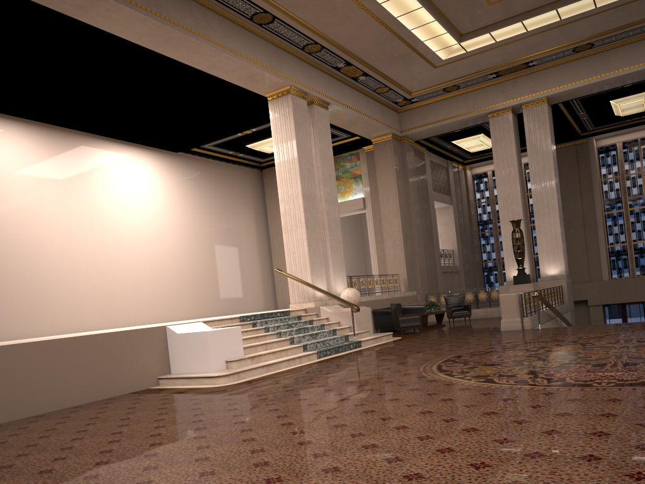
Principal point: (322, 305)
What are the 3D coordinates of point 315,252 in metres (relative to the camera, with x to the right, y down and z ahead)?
(-0.16, -1.32, 13.79)

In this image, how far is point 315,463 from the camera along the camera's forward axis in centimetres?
372

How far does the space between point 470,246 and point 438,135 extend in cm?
664

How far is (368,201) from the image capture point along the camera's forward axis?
19.7 meters

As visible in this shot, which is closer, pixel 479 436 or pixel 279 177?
pixel 479 436

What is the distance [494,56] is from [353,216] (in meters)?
12.8

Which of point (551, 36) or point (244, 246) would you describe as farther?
point (244, 246)

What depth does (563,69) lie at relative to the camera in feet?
52.3

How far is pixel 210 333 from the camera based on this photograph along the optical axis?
349 inches

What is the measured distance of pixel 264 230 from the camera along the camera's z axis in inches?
840

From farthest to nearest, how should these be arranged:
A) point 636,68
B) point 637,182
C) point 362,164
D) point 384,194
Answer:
point 637,182 > point 362,164 > point 384,194 > point 636,68

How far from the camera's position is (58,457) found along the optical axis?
4739 millimetres

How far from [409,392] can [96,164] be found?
12.7 m

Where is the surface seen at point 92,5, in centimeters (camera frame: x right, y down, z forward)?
(-380, -495, 917)

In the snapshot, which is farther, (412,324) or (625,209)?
(625,209)

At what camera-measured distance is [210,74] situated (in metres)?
12.3

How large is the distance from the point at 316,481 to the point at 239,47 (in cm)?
1079

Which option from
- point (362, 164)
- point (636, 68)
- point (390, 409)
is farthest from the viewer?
point (362, 164)

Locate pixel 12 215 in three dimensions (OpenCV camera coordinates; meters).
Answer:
(-7.36, -2.15, 13.19)

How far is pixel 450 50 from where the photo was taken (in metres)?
14.7

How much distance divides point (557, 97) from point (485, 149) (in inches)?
240

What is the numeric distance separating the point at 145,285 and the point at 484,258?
15.3m

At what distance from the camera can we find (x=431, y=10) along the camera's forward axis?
494 inches
